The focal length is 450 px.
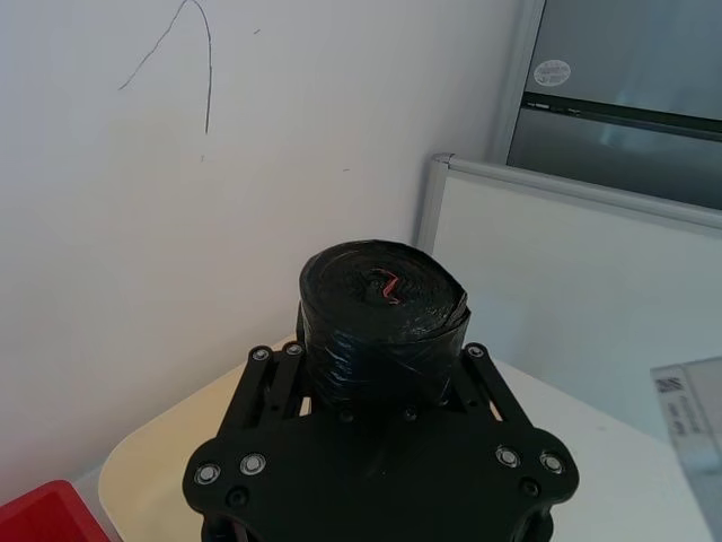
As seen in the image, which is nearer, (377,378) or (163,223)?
(377,378)

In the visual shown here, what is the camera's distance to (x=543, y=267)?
0.702 metres

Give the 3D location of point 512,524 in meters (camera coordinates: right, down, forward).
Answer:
(0.033, 0.054, 0.095)

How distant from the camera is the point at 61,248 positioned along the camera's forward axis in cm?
34.4

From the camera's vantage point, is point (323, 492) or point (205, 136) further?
point (205, 136)

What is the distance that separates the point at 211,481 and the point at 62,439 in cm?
38.8

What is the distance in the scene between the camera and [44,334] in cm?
35.5

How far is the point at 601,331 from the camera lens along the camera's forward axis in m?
0.681

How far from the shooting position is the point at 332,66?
496 millimetres

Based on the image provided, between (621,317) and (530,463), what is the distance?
65.3 centimetres

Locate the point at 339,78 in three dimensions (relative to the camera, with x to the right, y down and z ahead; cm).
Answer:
(-2.4, -22.5, 51.2)

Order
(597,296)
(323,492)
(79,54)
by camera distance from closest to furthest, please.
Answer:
(323,492), (79,54), (597,296)

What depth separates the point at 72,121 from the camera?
317 mm

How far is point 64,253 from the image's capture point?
0.346 meters

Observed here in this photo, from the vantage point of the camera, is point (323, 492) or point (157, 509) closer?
point (323, 492)

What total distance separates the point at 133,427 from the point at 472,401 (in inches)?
17.04

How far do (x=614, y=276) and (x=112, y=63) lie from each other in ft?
2.171

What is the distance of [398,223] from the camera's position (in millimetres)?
762

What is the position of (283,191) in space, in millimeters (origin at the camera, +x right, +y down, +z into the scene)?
(-87, -93, 508)

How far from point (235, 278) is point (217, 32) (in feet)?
0.809

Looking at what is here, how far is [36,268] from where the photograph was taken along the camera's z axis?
0.334 meters

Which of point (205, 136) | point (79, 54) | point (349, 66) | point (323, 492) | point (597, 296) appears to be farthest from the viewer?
point (597, 296)

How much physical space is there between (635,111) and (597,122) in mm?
66
